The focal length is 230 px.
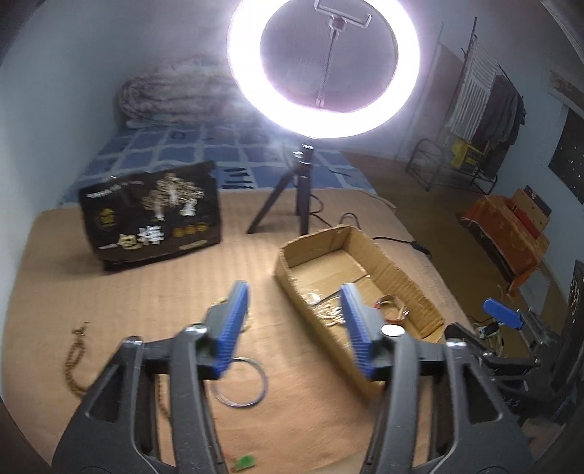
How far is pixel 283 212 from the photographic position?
50.8cm

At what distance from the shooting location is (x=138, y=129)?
30.37 inches

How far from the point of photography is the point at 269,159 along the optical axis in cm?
72.1

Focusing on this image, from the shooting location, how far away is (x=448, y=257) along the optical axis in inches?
41.36

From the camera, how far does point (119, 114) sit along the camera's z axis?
0.693 m

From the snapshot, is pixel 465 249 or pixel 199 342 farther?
pixel 465 249

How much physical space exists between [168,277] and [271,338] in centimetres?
19.2

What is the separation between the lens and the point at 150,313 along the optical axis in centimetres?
27.0

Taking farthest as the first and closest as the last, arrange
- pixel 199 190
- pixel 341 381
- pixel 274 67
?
pixel 199 190 > pixel 341 381 > pixel 274 67

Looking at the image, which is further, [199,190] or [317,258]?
[317,258]

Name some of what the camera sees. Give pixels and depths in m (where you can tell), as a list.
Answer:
- thin metal ring [243,381]
- brown bead strand [70,368]
- black printed bag [153,214]: 0.301 m
- tripod [300,189]: 0.367 m
- open cardboard box [401,276]: 0.350 m

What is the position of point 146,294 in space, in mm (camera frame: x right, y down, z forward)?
(-230, 101, 290)

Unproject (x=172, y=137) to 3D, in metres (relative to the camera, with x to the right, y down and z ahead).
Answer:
(-0.465, -0.358, 0.733)

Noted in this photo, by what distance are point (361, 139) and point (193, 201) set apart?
1814 mm

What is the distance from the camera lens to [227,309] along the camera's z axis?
97mm

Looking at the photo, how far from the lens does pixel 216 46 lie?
31.50 inches

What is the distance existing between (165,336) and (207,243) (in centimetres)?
18.0

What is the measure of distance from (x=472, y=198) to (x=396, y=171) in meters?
1.108
